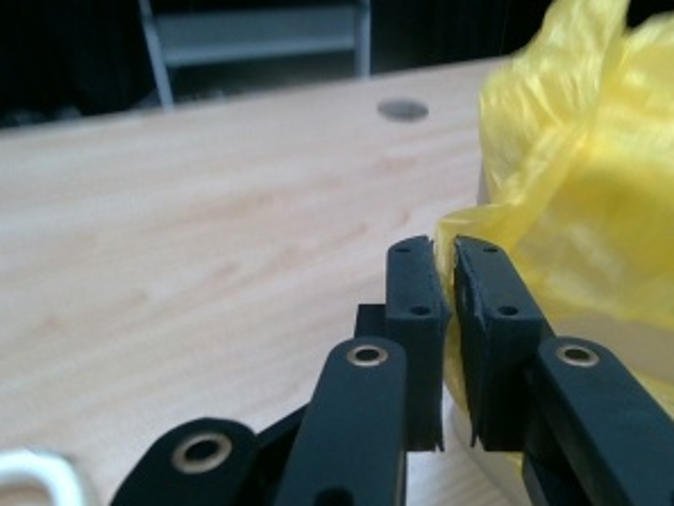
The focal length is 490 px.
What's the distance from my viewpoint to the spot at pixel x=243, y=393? 22.5 cm
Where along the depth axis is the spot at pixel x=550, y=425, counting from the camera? 6.7 cm
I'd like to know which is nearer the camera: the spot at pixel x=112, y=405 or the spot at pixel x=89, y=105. the spot at pixel x=112, y=405
